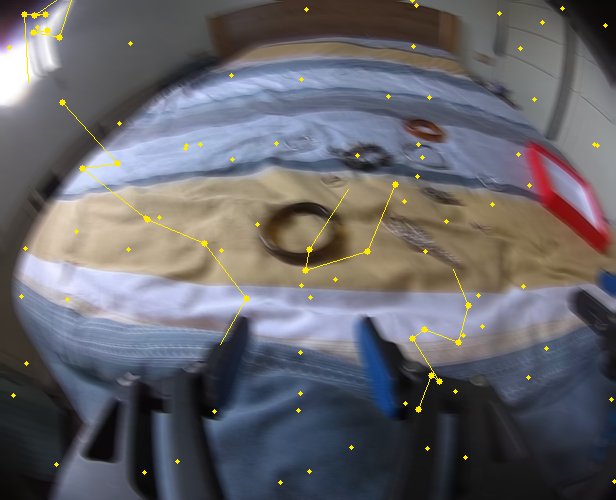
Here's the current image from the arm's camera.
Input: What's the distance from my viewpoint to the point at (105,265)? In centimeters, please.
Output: 24.0
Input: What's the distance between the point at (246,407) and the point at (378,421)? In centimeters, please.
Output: 8.0
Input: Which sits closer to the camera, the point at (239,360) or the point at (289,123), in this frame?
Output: point at (239,360)
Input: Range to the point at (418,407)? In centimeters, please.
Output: 5.5
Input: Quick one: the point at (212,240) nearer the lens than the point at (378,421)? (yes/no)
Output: No.
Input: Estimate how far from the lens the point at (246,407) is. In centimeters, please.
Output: 12.2
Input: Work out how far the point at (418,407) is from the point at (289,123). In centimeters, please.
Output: 43.7
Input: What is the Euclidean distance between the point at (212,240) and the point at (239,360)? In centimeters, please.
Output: 17.5
